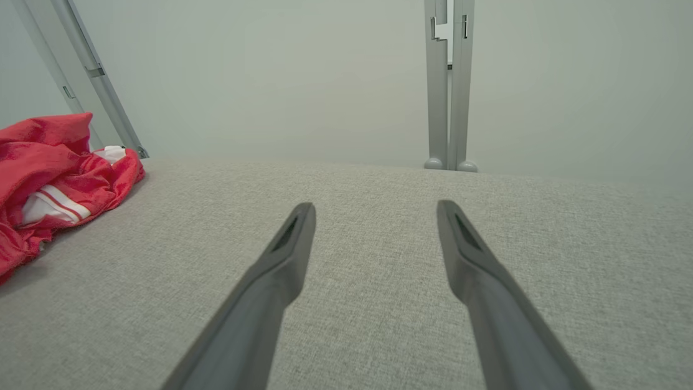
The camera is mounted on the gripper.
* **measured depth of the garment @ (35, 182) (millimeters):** 300
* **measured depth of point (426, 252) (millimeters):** 214
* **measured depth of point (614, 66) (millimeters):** 419
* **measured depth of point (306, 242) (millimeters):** 97
